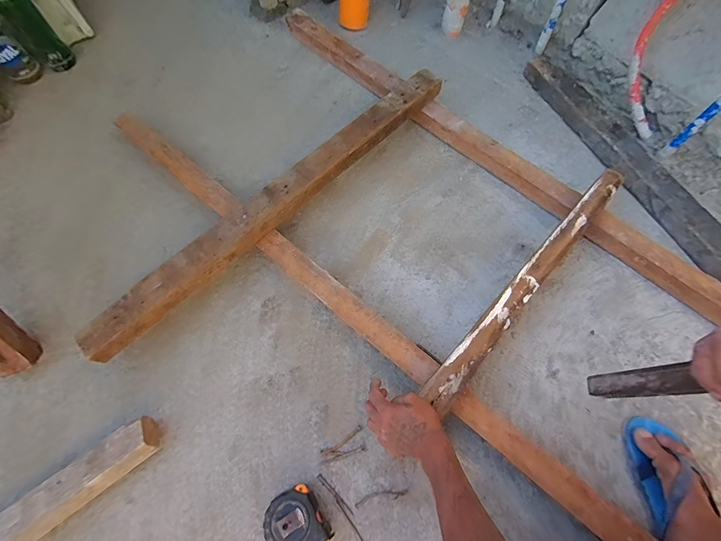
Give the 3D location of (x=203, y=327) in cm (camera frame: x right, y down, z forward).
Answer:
(-29.9, 10.9, 61.9)

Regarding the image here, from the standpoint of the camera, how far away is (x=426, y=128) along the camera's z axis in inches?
31.56

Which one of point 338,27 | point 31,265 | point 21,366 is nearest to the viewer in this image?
point 21,366

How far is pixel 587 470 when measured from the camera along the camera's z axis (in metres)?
0.515

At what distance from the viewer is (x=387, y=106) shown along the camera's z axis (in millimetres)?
728

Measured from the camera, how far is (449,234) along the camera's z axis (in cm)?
69.3

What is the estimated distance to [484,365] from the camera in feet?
1.913

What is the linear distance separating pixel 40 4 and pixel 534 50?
134.8 centimetres

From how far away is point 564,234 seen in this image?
0.598 m

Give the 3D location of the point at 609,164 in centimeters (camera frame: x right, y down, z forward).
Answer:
(57.1, -24.2, 74.2)

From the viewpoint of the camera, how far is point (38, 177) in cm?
77.6

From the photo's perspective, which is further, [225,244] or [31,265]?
[31,265]

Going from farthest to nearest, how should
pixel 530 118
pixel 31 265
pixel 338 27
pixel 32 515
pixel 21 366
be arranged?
pixel 338 27
pixel 530 118
pixel 31 265
pixel 21 366
pixel 32 515

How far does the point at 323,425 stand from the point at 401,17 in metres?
1.135

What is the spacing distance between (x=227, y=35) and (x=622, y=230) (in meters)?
1.194

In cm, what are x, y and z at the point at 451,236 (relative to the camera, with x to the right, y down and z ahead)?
(19.4, -7.3, 69.2)

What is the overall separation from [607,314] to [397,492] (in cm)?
50.0

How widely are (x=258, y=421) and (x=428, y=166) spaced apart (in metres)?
0.644

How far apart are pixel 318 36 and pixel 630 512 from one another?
1213mm

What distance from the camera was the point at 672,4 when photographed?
63.6 cm

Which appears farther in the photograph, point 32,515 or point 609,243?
point 609,243

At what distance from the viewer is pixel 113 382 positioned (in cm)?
58.4
